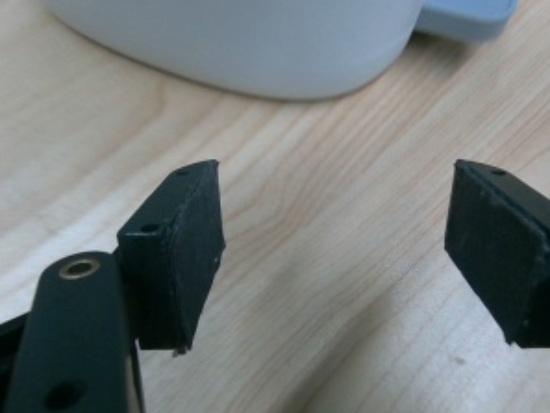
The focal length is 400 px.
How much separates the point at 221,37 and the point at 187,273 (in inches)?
3.49

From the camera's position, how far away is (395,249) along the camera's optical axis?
132mm

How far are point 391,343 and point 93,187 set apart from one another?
11.2cm

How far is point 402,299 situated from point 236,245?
0.185ft

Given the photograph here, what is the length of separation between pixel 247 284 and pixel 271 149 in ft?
0.169

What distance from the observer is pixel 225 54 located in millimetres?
143

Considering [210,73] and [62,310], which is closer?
[62,310]

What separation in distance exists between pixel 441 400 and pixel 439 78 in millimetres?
125

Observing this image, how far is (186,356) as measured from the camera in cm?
11.9

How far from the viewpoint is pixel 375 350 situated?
11.8 centimetres

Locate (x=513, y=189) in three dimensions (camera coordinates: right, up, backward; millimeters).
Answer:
(52, 4, -83)

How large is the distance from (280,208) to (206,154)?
0.035m

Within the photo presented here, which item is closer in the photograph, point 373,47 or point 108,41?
point 373,47

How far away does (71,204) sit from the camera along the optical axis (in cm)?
14.2

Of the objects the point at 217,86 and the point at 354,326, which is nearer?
the point at 354,326

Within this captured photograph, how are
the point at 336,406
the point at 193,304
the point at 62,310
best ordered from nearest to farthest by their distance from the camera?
the point at 62,310
the point at 193,304
the point at 336,406

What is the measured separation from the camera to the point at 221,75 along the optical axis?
0.152 m

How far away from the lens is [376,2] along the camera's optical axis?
0.401 ft

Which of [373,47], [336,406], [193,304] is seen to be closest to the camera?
[193,304]

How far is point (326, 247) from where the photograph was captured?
5.24 inches

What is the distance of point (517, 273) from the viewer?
0.247 ft

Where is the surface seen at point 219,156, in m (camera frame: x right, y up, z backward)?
(-0.020, 0.018, -0.149)

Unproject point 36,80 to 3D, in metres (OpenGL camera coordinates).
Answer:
(-0.095, 0.050, -0.167)
